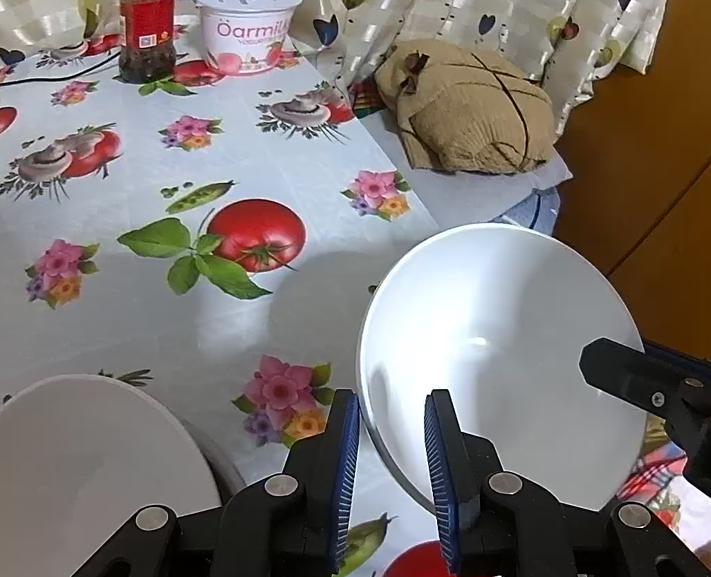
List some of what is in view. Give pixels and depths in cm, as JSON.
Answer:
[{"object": "red-lidded jar", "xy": [149, 19], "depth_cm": 31.6}, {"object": "yogurt tub", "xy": [249, 29], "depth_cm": 35.9}, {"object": "white bowl", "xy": [501, 357], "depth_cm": 17.6}]

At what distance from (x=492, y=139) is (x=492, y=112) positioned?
0.126 ft

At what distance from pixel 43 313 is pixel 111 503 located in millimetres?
148

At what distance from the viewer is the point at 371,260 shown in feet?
0.964

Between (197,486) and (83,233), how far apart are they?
0.215 meters

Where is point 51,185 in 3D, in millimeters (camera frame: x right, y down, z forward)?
(-248, -83, 274)

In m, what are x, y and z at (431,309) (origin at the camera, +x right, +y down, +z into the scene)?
(0.029, 0.008, 0.163)

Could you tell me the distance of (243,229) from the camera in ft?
0.939

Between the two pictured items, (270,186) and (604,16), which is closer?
(270,186)

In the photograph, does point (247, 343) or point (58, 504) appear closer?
point (58, 504)

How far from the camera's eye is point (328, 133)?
1.215ft

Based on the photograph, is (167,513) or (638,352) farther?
(638,352)

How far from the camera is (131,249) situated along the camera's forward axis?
0.847 ft

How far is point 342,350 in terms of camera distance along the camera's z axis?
0.250m

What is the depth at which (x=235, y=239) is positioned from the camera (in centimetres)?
28.0

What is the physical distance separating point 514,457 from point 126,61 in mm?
471

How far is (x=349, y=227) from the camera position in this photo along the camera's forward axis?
1.009 feet

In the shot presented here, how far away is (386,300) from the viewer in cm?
14.3
